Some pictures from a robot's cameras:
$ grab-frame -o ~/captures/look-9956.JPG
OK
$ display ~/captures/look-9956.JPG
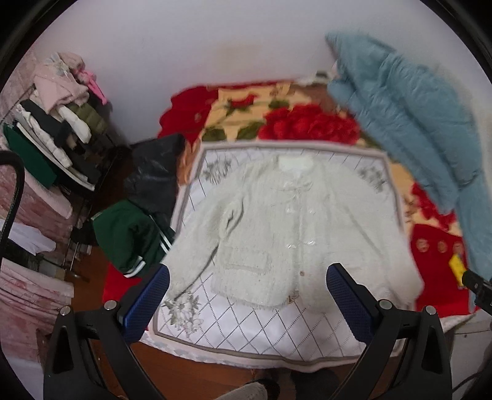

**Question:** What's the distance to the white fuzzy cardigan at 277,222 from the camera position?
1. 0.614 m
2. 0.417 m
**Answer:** 1.

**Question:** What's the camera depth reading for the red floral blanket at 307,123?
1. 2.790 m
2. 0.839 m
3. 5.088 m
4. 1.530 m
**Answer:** 2.

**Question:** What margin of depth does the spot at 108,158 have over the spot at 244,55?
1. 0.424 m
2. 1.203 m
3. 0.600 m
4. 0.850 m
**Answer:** 3.

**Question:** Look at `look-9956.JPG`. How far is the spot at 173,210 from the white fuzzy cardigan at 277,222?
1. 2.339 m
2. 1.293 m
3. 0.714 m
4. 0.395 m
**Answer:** 4.

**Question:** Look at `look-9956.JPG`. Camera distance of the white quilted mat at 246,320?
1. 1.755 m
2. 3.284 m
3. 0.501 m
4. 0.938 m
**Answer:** 3.

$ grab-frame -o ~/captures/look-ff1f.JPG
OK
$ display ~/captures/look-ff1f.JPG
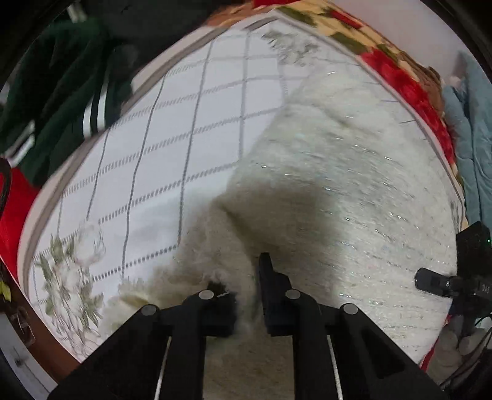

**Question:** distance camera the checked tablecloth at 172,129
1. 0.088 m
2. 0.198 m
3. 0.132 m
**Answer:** 2.

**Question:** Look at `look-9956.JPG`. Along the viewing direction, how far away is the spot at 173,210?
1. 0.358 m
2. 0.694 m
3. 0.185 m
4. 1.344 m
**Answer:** 2.

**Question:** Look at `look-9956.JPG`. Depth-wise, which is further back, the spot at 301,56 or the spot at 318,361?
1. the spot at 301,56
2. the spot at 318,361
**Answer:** 1.

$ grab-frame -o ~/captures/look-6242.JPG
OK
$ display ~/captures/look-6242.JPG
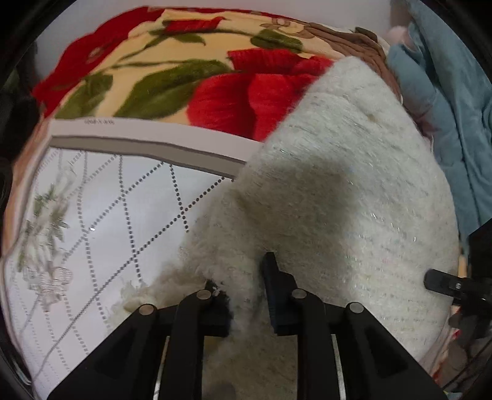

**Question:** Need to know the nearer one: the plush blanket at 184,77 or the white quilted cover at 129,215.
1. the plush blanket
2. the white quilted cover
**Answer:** 2.

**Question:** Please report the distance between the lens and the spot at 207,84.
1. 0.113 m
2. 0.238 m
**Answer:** 2.

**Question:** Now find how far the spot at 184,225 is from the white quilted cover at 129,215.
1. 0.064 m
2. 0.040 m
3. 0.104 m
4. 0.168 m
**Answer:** 1.

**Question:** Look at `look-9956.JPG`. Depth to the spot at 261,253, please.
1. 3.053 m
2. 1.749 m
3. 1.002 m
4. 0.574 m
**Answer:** 4.

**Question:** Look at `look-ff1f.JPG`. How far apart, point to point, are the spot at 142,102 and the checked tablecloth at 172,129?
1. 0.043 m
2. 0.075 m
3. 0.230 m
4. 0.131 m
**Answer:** 2.

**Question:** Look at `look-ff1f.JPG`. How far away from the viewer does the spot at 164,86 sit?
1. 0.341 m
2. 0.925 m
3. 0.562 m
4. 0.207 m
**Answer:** 4.

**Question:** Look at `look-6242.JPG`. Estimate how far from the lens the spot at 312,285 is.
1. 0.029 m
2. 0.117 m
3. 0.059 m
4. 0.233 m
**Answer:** 2.

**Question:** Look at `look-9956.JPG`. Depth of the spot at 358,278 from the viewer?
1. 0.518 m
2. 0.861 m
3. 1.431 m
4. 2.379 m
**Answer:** 1.

